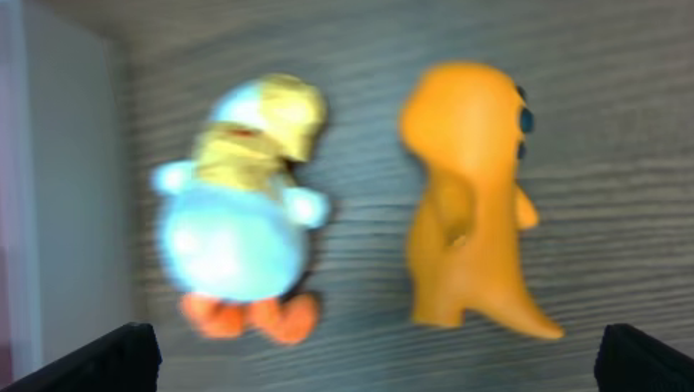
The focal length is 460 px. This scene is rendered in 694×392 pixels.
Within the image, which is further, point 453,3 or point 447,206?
point 453,3

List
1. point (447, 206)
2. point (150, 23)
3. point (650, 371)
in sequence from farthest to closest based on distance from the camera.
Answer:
point (150, 23), point (447, 206), point (650, 371)

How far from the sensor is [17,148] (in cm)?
21.0

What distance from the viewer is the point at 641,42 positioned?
262mm

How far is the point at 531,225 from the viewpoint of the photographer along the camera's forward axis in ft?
0.86

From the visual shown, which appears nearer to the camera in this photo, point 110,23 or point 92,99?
point 92,99

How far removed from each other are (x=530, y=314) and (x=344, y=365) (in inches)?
4.70

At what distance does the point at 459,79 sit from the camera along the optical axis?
0.717 feet

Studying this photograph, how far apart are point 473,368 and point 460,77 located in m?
0.17

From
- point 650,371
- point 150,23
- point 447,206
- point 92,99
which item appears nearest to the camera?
point 650,371

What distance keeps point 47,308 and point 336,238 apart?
149mm

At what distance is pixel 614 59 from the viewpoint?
264mm

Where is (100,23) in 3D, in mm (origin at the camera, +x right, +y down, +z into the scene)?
(-156, -110, 297)

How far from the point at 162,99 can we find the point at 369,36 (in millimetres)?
135

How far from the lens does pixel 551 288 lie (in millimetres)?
271

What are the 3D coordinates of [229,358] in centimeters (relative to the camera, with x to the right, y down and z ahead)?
(-7.2, 10.0, 29.3)

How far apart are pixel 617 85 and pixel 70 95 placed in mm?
305

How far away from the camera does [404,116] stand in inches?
9.25

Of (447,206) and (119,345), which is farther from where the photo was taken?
(447,206)

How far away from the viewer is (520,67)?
0.886 ft

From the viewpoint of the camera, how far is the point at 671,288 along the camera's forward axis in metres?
0.26

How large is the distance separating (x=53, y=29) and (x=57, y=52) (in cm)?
1.1

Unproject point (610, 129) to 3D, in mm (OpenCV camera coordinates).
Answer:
(157, -40, 266)
